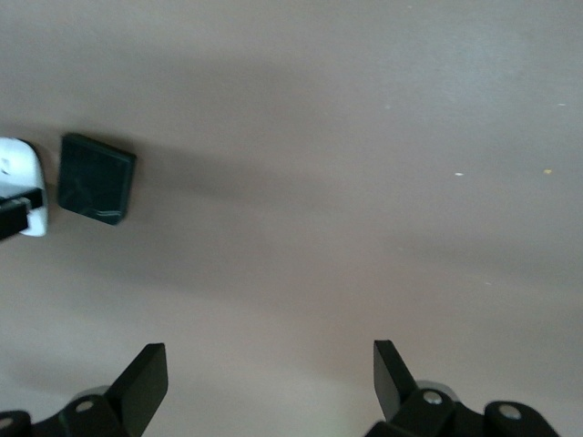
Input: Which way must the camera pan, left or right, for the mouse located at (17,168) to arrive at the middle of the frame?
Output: Left.
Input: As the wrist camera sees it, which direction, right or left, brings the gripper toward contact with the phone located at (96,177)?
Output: Left.
